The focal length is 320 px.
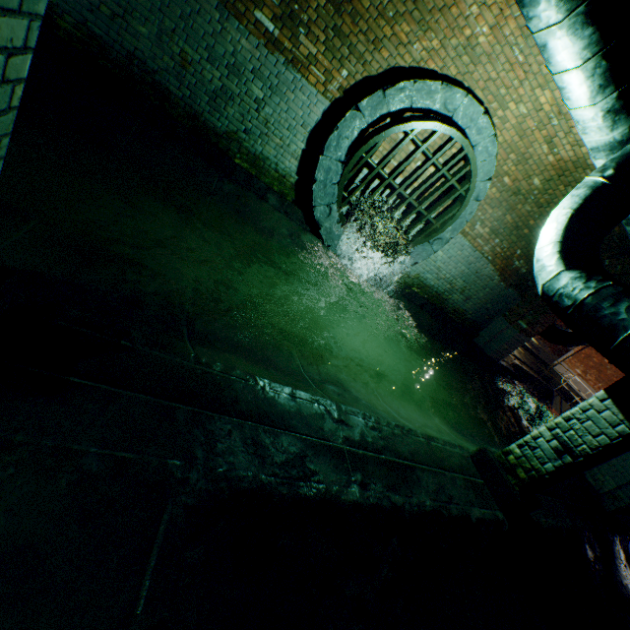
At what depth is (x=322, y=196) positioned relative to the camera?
5.72 metres

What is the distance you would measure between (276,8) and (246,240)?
3.09 metres

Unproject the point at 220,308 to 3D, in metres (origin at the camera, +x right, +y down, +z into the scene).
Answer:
(-0.97, -0.07, 3.23)

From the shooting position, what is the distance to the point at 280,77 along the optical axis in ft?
15.6

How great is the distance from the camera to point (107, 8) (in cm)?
399

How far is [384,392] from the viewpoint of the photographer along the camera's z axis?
167 inches

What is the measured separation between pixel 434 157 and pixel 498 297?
503 cm

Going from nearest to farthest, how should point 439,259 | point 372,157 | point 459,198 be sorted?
point 372,157 → point 459,198 → point 439,259

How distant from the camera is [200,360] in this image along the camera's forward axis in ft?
6.86

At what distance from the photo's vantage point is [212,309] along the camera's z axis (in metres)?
3.12

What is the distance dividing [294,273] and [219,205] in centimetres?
160

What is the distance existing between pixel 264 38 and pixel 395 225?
3709mm

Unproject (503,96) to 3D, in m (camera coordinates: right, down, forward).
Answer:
(2.96, -3.43, 4.95)

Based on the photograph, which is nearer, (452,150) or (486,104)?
(486,104)

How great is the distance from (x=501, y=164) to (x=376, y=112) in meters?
2.77

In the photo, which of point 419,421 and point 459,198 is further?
point 459,198

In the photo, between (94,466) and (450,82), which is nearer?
(94,466)

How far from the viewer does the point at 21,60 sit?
911 mm

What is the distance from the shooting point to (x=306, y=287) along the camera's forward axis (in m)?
5.46

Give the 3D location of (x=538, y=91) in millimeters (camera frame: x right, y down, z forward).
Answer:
(3352, -3352, 4715)

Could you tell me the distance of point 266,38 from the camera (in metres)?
4.43

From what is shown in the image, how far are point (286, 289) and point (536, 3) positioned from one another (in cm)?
396

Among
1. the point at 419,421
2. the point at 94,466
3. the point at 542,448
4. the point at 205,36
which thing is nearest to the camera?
the point at 94,466
